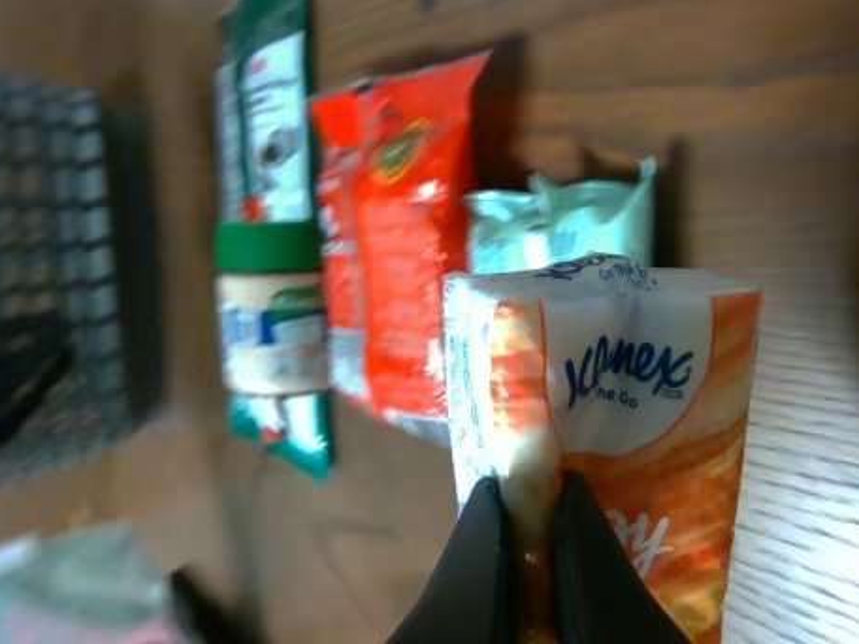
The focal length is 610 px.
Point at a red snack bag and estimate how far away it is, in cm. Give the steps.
Position in the image: (392, 123)
Opposite edges: (365, 407), (399, 75)
Span in the image = sqrt((399 - 365)^2 + (407 - 75)^2) = 334 px
Actual span: about 14.0 cm
Depth = focal length * actual span / span in the image = 610 * 14.0 / 334 = 25.6 cm
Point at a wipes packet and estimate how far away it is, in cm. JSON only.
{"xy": [537, 228], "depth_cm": 19.7}
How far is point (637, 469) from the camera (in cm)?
9.6
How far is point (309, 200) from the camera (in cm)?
34.6
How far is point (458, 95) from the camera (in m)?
0.217
